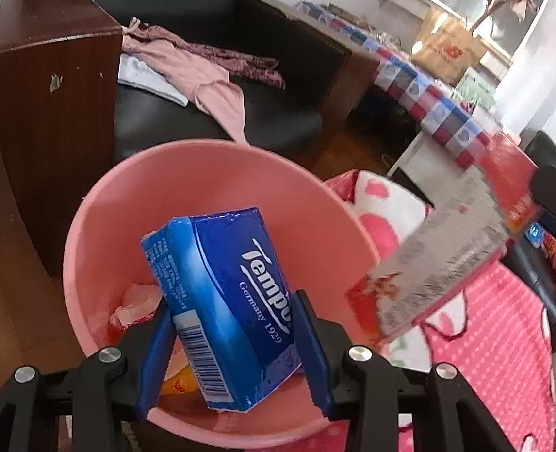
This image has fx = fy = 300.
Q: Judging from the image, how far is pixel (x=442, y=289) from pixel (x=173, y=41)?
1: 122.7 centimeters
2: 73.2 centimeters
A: 2
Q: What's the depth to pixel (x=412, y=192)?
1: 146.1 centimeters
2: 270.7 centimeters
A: 1
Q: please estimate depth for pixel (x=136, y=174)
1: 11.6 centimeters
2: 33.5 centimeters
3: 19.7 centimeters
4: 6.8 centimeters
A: 3
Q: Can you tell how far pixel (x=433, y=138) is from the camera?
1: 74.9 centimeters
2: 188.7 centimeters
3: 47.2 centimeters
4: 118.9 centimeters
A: 4
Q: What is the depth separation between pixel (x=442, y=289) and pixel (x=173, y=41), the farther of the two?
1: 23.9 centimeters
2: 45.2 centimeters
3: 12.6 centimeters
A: 2
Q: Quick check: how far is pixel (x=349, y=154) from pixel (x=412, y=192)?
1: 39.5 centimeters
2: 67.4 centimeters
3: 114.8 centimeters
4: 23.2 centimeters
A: 1
